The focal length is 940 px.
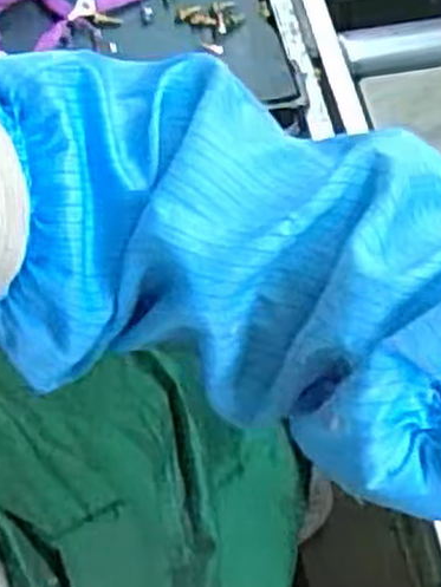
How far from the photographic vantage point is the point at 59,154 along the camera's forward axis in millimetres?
307

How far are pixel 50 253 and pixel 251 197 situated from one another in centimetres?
6.9

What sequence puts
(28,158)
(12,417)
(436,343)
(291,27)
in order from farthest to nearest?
(291,27)
(12,417)
(28,158)
(436,343)

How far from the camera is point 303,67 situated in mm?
630

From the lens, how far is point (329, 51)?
0.667 meters

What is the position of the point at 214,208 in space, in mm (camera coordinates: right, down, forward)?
(-2, -28, 303)

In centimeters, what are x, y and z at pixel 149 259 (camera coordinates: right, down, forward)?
(-2.2, -1.1, 30.1)

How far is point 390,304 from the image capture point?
10.52 inches

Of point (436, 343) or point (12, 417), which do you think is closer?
point (436, 343)

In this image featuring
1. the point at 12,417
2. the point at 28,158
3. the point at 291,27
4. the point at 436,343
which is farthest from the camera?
the point at 291,27

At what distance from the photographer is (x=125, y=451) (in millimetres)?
595

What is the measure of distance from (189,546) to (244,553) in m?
0.038

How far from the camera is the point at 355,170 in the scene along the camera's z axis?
0.294 metres

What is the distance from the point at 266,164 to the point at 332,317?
6.4 cm

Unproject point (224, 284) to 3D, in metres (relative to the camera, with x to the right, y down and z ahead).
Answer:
(0.001, -0.004, 0.290)

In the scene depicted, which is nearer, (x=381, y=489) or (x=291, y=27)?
(x=381, y=489)

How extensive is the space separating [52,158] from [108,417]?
0.318 meters

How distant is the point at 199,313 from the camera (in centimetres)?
29.8

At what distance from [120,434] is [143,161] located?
308 mm

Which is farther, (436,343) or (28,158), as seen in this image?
(28,158)

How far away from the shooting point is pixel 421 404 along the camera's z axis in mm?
282

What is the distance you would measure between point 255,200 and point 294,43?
359 millimetres

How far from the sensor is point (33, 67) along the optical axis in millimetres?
312
